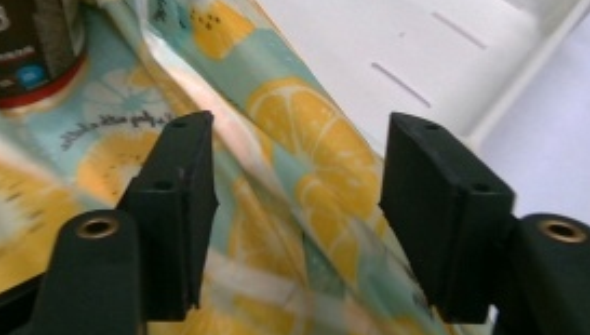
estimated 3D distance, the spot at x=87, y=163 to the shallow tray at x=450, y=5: 22.0 cm
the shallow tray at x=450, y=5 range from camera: 27.7 cm
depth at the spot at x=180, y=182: 7.5 cm
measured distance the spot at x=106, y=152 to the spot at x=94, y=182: 1.3 cm
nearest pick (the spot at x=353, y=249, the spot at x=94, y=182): The spot at x=353, y=249
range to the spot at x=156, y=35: 17.7 cm
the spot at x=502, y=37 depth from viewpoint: 27.1 cm
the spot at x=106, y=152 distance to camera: 17.8 cm
